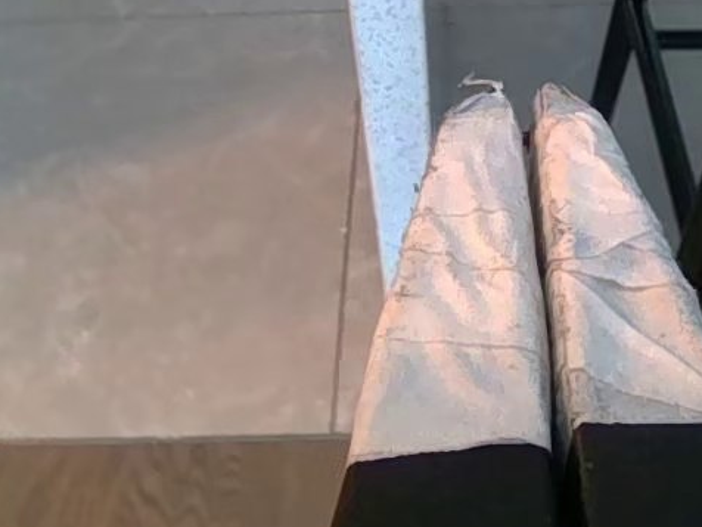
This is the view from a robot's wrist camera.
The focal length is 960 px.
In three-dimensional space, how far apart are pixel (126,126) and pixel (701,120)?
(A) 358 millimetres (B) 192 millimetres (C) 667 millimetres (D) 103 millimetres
(C)
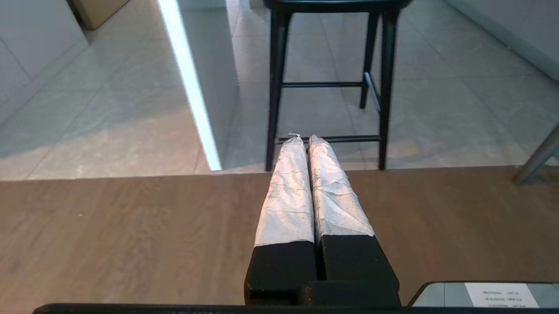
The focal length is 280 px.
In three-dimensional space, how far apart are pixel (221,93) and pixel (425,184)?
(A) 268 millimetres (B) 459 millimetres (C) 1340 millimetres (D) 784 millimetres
(D)
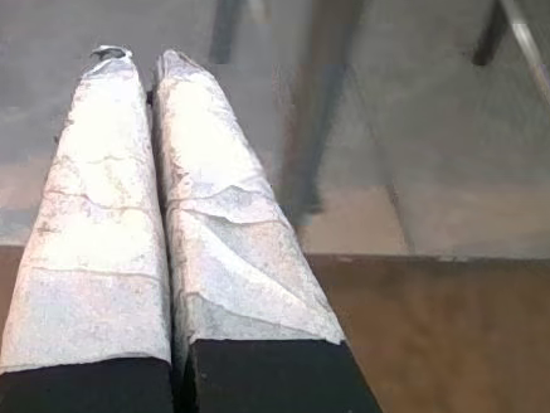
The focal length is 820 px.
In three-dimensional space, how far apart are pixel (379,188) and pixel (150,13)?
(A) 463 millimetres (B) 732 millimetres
(A)
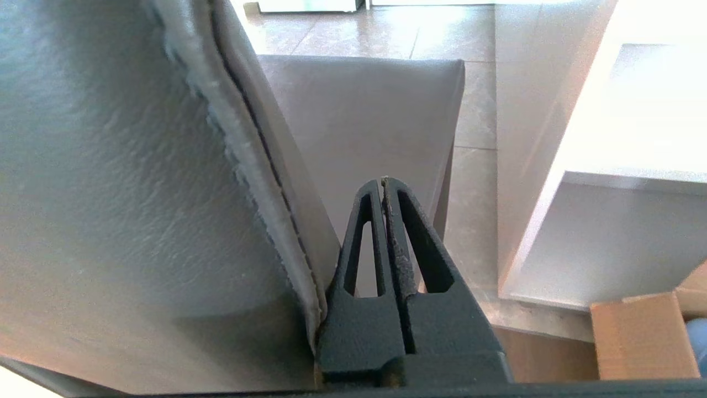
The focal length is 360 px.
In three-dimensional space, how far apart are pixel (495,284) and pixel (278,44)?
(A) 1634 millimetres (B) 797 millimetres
(A)
